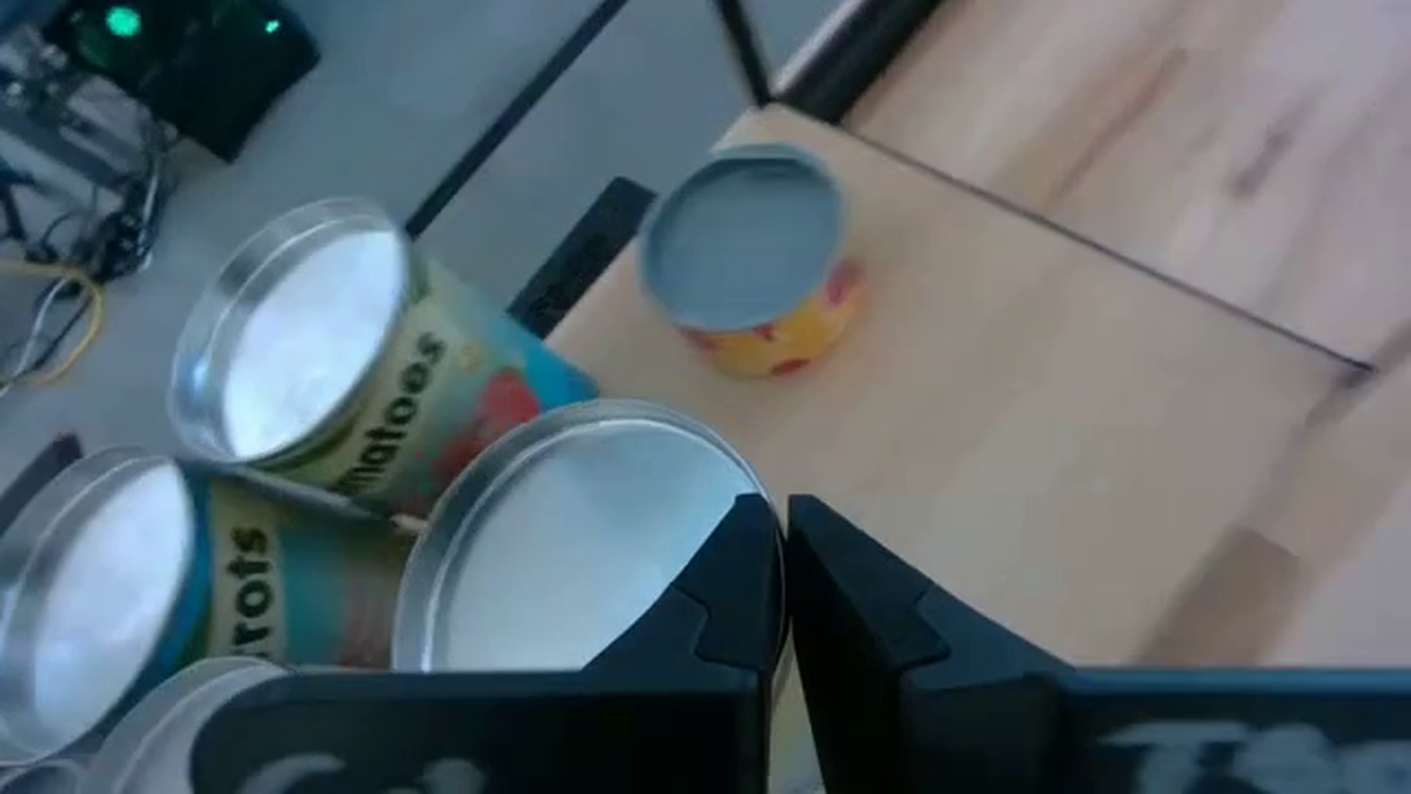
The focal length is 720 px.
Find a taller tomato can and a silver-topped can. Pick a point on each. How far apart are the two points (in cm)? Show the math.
Taller tomato can: pixel (356, 371), depth ~ 15.5 cm
Silver-topped can: pixel (173, 565), depth ~ 15.6 cm
Offset across the image ~ 6.0 cm
Depth offset = 15.6 - 15.5 = 0.1 cm
Straight-line distance = sqrt(offset across the image**2 + depth offset**2) = sqrt(6.0**2 + 0.1**2) = 6.0 cm
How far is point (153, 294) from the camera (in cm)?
190.8
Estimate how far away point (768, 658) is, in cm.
6.1
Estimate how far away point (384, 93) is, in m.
1.844
